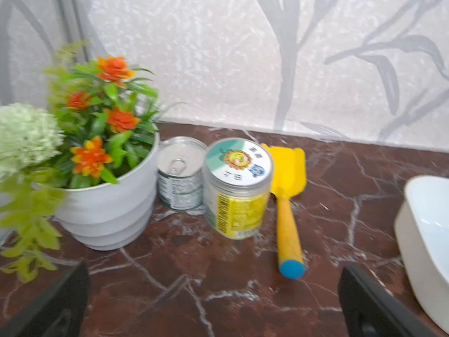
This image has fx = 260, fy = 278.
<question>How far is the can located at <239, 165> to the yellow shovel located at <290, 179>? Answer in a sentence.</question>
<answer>It comes to 5.0 inches.</answer>
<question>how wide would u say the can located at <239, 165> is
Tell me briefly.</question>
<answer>Just about 2.9 inches.</answer>
